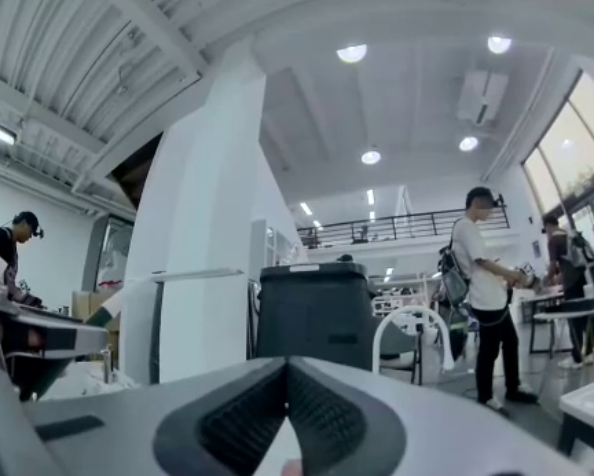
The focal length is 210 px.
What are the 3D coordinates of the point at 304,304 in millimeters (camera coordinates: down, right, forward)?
(290, 34, 874)

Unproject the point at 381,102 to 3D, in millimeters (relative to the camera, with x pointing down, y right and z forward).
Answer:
(-3191, 1979, 4290)

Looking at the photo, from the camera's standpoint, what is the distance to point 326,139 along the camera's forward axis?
544.9 centimetres

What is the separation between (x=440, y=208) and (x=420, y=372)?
5604 mm

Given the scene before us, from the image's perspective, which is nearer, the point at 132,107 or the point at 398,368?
the point at 398,368

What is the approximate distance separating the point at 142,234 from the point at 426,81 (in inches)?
223.00

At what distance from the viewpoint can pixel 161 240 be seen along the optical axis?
114.0cm

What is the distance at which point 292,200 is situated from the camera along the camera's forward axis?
6.485m

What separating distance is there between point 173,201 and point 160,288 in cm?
55.5

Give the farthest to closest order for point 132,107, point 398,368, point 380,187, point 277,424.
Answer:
1. point 380,187
2. point 132,107
3. point 398,368
4. point 277,424

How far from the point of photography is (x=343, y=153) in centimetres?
586.6

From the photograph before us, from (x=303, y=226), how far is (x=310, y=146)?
99.52 inches

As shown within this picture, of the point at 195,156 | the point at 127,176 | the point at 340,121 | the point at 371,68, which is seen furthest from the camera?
the point at 340,121

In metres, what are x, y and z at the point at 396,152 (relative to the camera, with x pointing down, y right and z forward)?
(-2.489, 2.850, 5.496)

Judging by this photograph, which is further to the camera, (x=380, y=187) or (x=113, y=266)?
(x=380, y=187)

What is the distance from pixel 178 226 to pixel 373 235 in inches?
238.79

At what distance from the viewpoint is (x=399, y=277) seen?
5800 millimetres

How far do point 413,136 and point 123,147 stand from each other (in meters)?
6.117

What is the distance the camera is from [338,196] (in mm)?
6269

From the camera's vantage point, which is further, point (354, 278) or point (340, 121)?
point (340, 121)

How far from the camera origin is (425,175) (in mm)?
5345

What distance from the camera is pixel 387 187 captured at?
5890mm

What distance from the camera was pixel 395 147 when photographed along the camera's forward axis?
5396 millimetres
